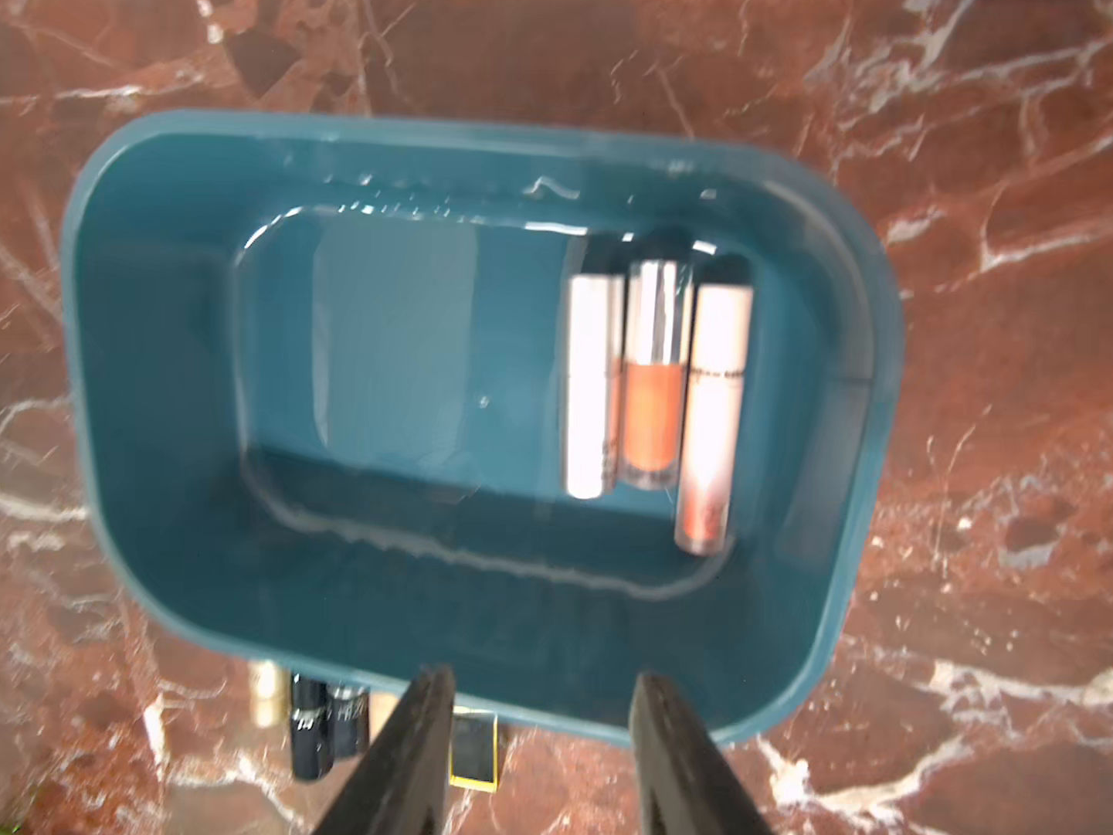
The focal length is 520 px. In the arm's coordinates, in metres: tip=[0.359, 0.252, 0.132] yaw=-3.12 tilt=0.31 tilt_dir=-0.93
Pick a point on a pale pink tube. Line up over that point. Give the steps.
Pale pink tube: at (722, 307)
Spot straight below the gripper: (595, 483)
Error right in the image ~ 0.041 m
Error up in the image ~ 0.060 m
Image right, in the arm's axes = (cos(yaw), sin(yaw)) = (cos(-3.12), sin(-3.12)) = (-1.000, -0.022)
Image up, in the arm's axes = (-sin(yaw), cos(yaw)) = (0.022, -1.000)
Move = error right * image right + error up * image up = 0.041 * (-1.000, -0.022) + 0.060 * (0.022, -1.000) = (-0.040, -0.061) m
Target = tip + move = (0.359, 0.252) + (-0.040, -0.061) = (0.319, 0.191) m
Length of the move = sqrt((-0.040)**2 + (-0.061)**2) = 0.073 m
Lined up before moving (within 0.02 m)? 0.073 >= 0.02, so no
